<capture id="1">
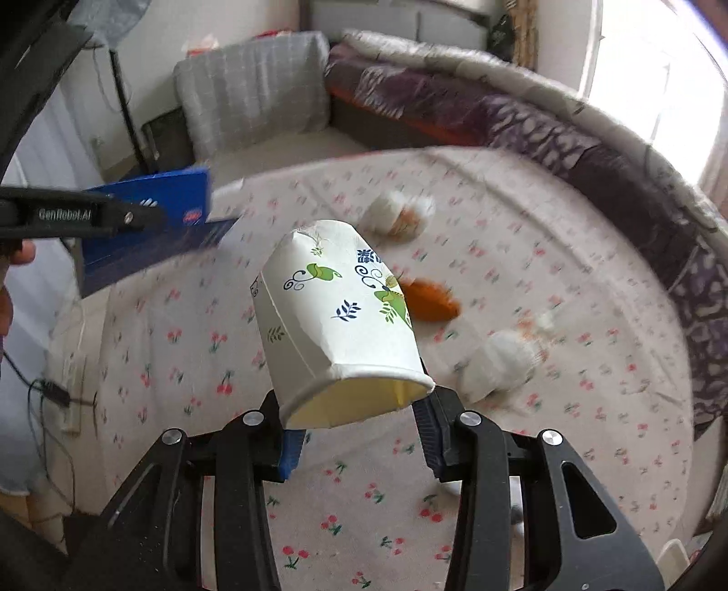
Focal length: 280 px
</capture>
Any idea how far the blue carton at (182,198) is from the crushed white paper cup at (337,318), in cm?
16.2 centimetres.

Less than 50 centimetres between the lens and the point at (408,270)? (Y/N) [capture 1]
Y.

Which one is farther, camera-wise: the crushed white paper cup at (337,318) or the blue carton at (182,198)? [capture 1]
The blue carton.

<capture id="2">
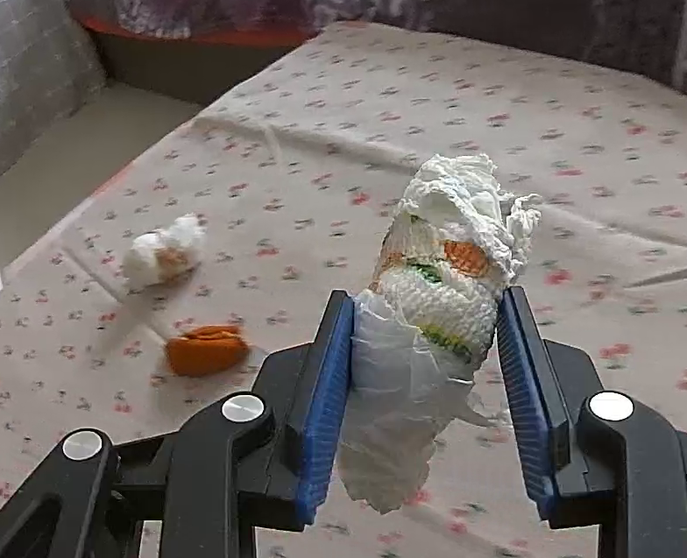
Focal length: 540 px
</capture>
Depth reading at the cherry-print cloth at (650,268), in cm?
28.2 centimetres.

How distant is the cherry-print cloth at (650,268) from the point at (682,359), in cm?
6.3 centimetres.

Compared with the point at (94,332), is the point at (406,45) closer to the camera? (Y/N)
N.

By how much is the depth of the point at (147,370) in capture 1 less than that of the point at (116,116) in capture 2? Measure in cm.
105.0 centimetres.

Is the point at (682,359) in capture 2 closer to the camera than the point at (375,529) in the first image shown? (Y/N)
N.

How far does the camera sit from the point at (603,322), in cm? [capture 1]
19.3 centimetres.

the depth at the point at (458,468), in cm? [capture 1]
6.4 centimetres.

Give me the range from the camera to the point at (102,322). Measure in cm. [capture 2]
38.3 centimetres.

